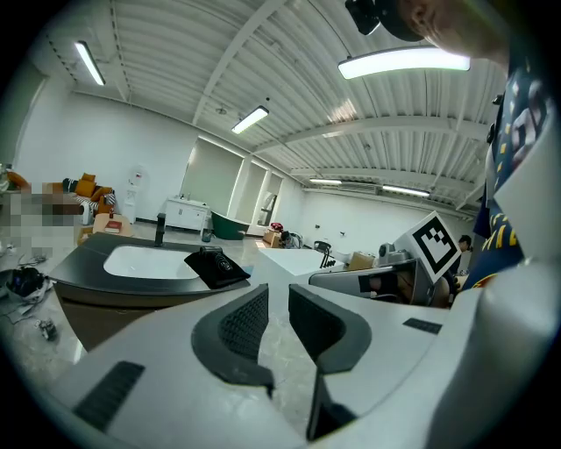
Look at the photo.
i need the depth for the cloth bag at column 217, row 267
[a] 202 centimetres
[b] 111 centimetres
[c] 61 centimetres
c
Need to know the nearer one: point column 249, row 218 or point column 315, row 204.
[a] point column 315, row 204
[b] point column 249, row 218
b
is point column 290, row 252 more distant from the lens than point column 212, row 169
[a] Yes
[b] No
b
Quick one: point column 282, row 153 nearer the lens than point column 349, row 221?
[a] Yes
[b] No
a
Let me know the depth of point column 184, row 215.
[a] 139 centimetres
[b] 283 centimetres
b
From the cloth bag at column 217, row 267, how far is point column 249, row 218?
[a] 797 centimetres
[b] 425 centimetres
b
